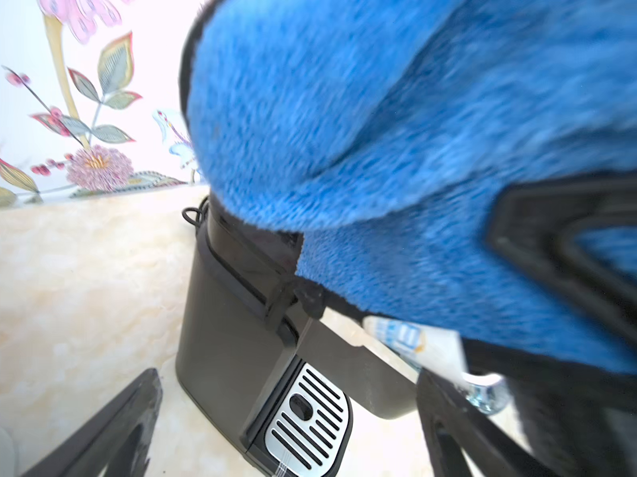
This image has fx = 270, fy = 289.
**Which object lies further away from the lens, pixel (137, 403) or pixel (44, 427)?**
pixel (44, 427)

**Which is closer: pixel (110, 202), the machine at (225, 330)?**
the machine at (225, 330)

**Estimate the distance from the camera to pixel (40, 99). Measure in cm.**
29.7cm

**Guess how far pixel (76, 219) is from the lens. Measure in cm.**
34.8cm

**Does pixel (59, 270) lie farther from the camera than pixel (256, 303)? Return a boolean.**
true

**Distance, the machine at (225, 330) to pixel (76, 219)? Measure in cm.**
33.8cm

